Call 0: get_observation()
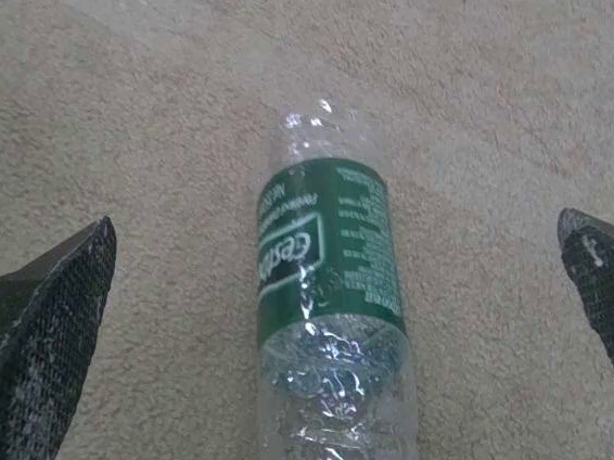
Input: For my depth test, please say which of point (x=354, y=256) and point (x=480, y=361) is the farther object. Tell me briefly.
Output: Point (x=480, y=361), by depth.
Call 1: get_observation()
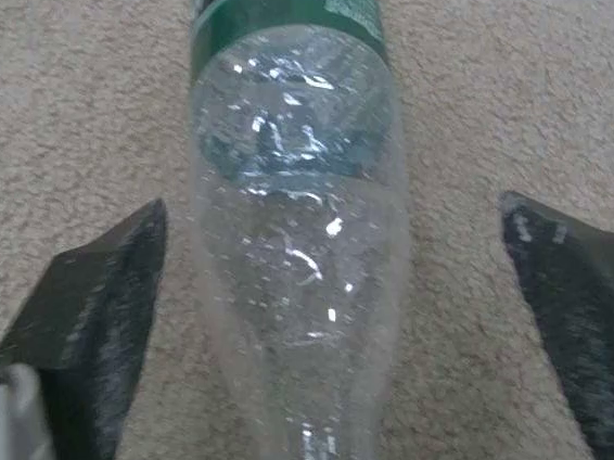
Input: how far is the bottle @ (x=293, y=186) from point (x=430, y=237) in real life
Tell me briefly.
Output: approx 70 mm
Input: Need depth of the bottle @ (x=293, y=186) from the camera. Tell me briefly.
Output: Looks like 118 mm.
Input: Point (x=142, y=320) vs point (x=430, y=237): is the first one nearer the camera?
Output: yes
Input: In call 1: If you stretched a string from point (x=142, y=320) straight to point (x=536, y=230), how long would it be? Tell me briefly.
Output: Close to 81 mm.
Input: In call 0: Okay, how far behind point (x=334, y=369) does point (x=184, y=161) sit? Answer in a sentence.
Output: Point (x=184, y=161) sits 97 mm further back.
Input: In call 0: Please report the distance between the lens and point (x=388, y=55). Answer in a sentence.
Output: That's 330 mm.
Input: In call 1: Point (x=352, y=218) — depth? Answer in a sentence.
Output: That's 116 mm.
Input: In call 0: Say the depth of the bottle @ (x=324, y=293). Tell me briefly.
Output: Estimated at 188 mm.
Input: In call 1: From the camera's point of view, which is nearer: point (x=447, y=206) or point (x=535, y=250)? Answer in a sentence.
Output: Point (x=535, y=250) sits closer.
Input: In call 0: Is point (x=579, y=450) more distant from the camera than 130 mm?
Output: yes
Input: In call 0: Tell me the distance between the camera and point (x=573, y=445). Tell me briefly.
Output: Maybe 232 mm.
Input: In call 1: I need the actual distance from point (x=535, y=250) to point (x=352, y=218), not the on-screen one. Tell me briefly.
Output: ~38 mm
